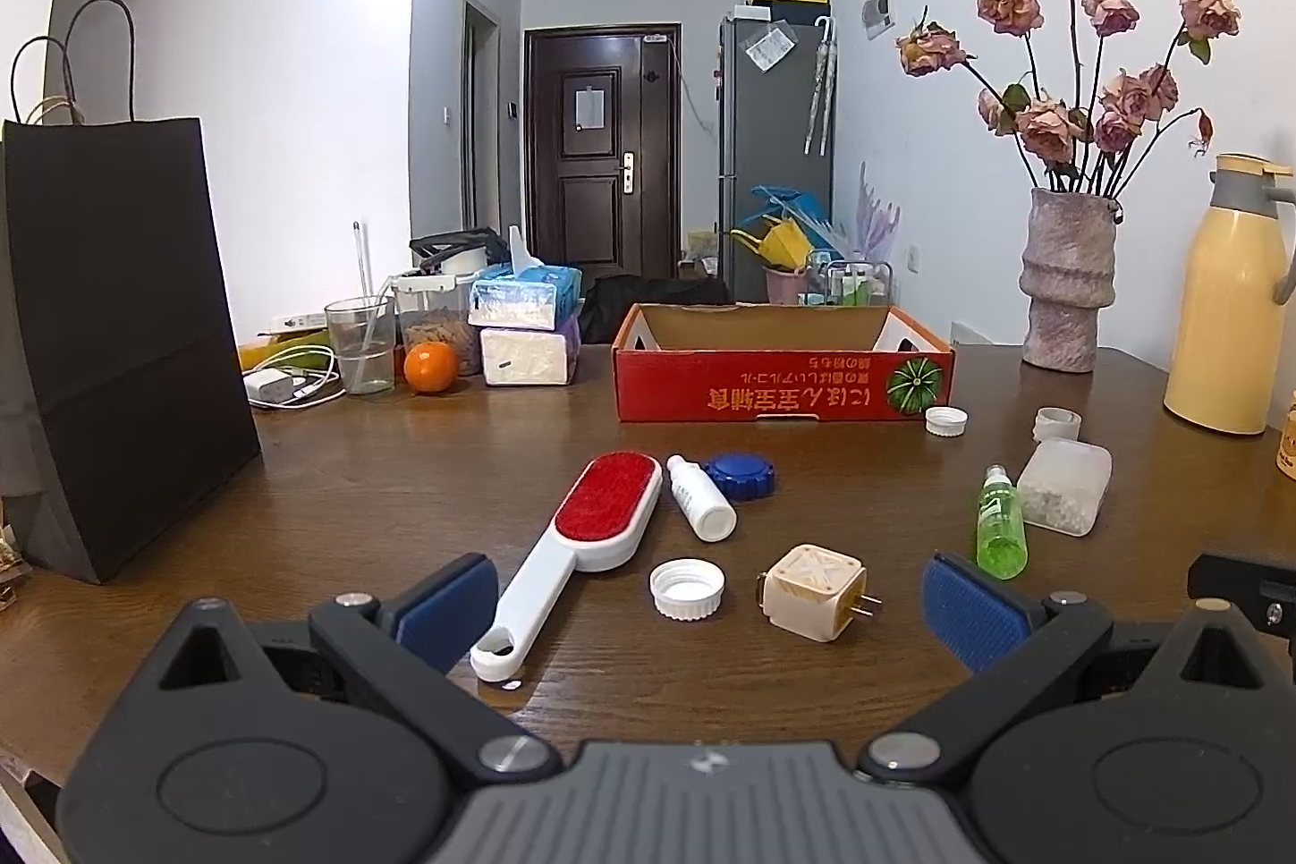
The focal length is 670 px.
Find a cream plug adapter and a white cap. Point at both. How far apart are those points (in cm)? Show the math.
Cream plug adapter: at (812, 590), depth: about 32.9 cm
White cap: at (687, 588), depth: about 36.2 cm
Gap in the image plane: about 6.5 cm
Depth gap = 36.2 - 32.9 = 3.3 cm
Straight-line distance = sqrt(gap in the image plane^2 + depth gap^2) = sqrt(6.5^2 + 3.3^2) = 7.3 cm
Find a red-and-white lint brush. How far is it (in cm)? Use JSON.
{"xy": [573, 550], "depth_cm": 38.5}
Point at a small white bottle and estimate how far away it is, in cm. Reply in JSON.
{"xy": [703, 496], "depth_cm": 44.1}
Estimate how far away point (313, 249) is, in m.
2.686
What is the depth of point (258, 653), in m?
0.068
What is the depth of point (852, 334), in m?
0.844
